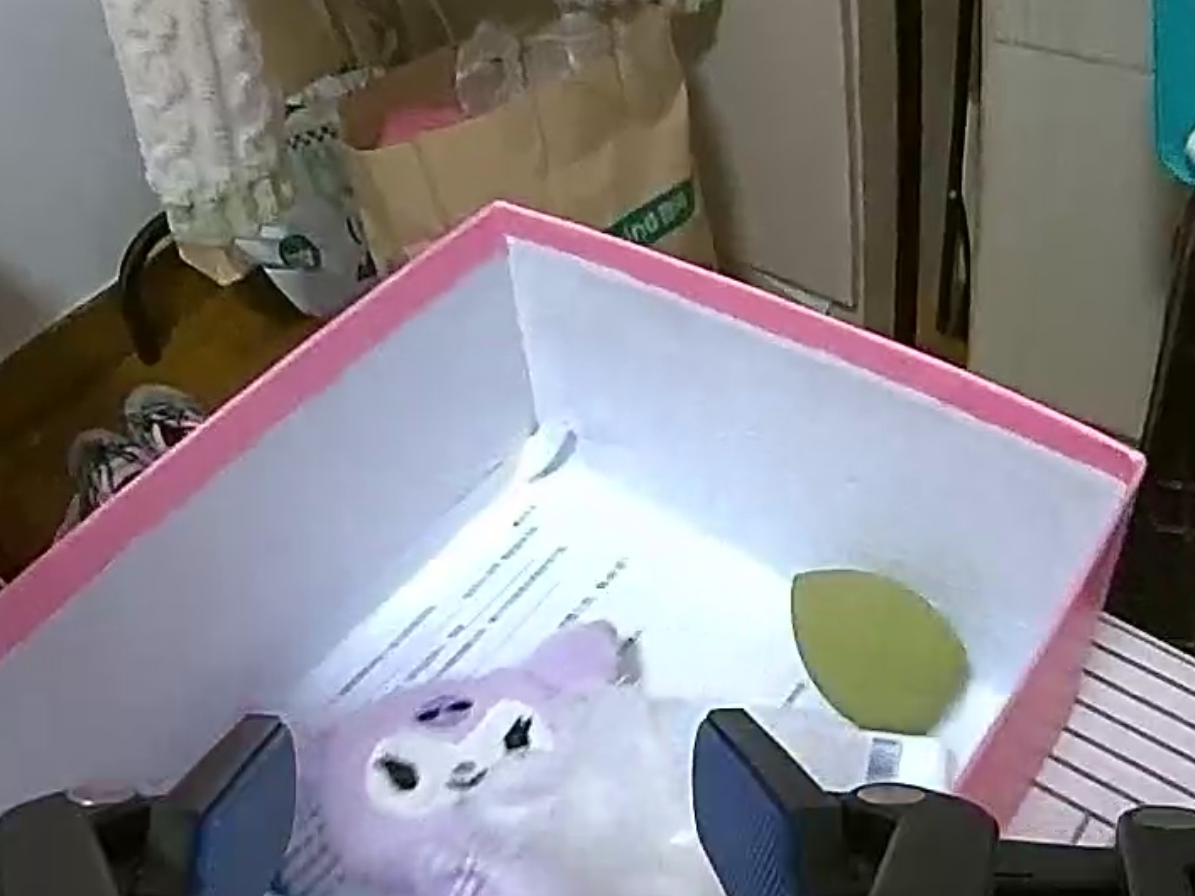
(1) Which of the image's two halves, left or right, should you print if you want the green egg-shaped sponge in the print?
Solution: right
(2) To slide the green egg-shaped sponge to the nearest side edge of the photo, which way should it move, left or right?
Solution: right
